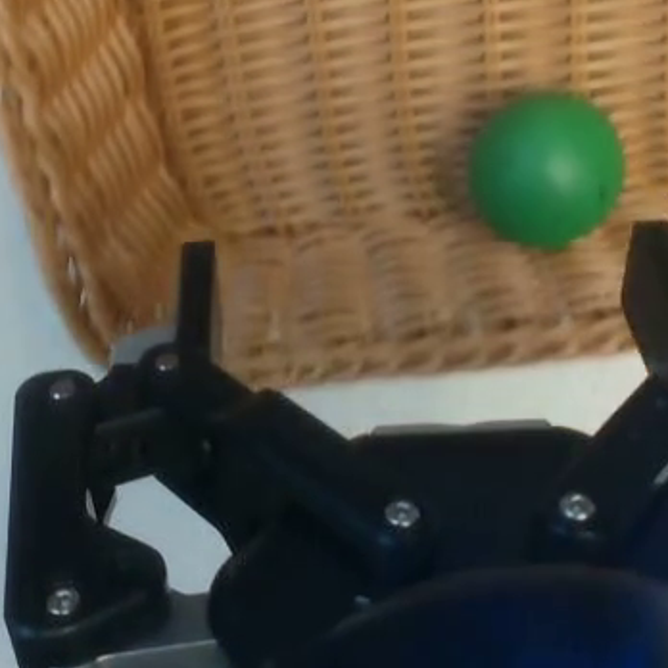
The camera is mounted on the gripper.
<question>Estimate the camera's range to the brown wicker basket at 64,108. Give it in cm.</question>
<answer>32.3</answer>
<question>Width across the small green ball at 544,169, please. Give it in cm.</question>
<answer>4.6</answer>
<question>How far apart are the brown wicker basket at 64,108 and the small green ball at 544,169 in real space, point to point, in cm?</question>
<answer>13.6</answer>
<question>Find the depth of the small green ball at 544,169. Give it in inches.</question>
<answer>13.1</answer>
